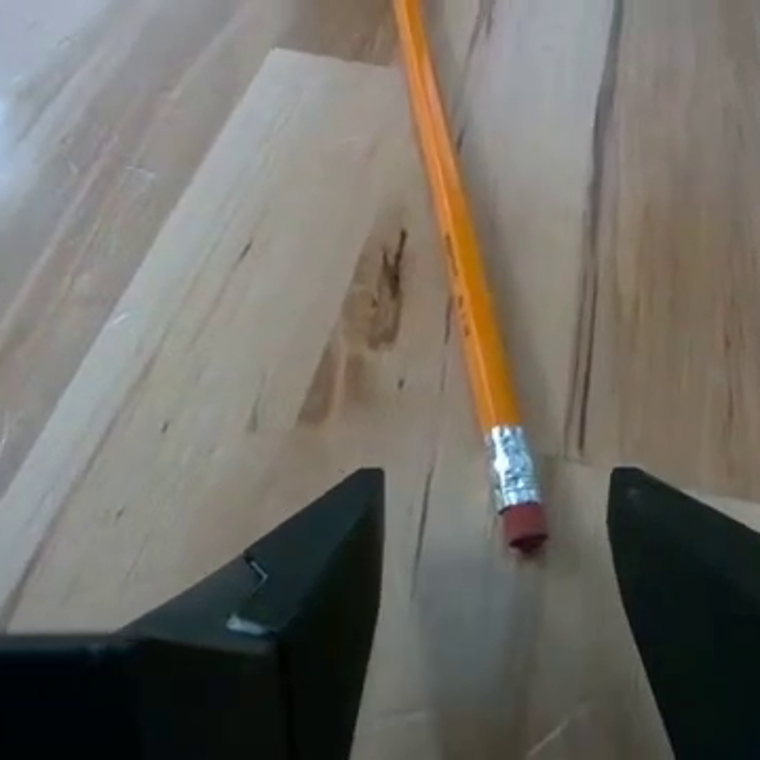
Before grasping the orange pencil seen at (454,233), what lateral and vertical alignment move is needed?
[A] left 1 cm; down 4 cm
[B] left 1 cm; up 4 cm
[B]
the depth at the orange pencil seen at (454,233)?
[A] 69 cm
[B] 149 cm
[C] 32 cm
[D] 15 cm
[D]
